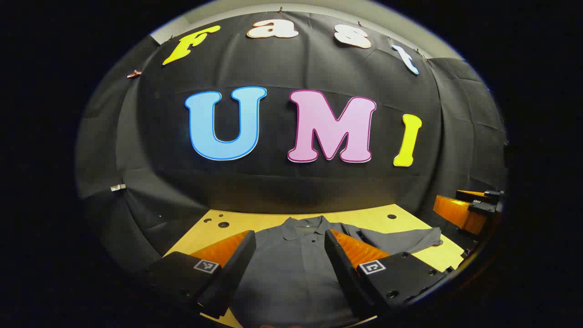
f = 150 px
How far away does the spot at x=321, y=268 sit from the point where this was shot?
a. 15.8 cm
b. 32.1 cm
b.

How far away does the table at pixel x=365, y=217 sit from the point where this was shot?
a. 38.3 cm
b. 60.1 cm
b.

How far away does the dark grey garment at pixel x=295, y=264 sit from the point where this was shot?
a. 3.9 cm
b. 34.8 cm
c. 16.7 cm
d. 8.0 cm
b.

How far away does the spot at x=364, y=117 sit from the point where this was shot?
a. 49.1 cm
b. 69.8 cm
a.

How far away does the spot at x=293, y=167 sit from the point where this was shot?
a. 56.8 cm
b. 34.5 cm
a.

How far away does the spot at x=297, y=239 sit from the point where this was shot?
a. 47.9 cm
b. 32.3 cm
a.

